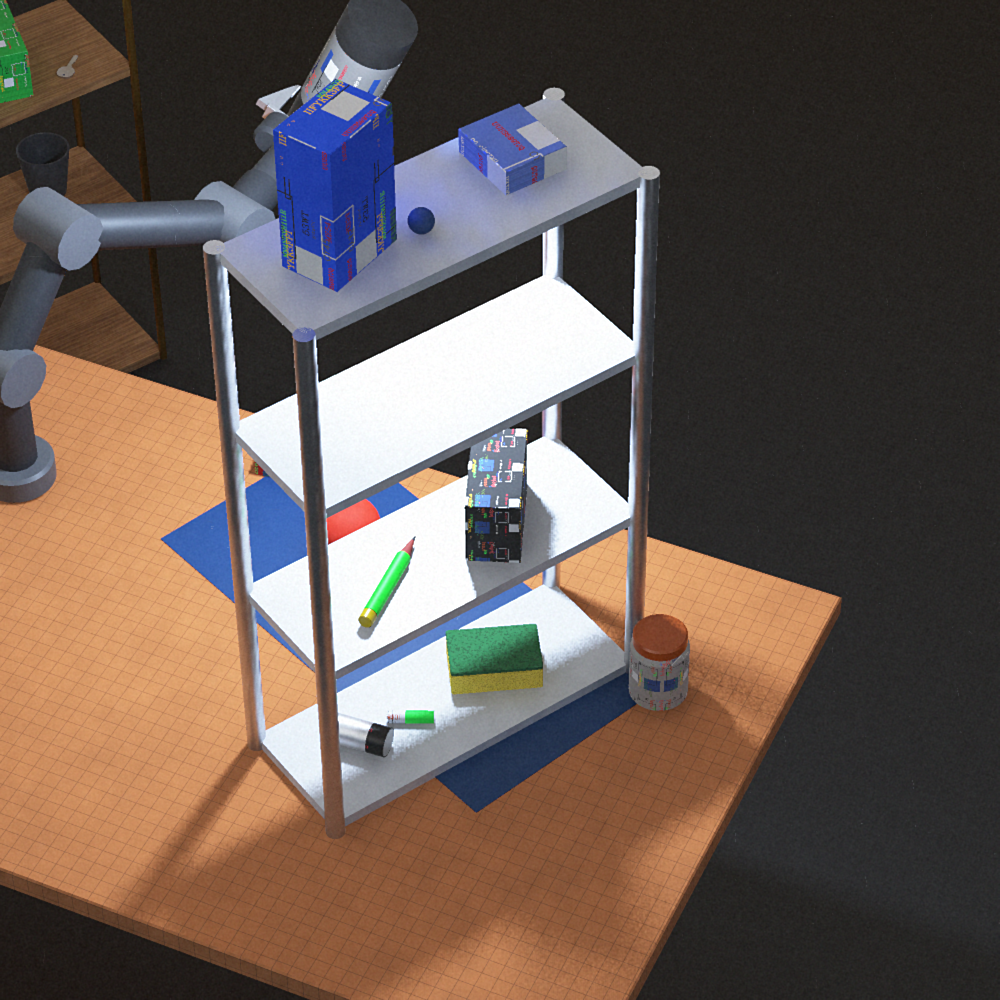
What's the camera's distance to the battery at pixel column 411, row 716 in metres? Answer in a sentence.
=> From the viewpoint of this photo, the battery at pixel column 411, row 716 is 3.54 meters away.
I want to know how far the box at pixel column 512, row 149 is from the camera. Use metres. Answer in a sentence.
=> The box at pixel column 512, row 149 lies at roughly 3.12 meters from the camera.
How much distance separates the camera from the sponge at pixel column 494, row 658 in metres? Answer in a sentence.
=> The sponge at pixel column 494, row 658 is at a depth of 3.57 meters.
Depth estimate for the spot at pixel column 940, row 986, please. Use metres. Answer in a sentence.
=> The spot at pixel column 940, row 986 sits 4.08 meters from the camera.
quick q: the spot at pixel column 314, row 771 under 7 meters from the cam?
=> Yes.
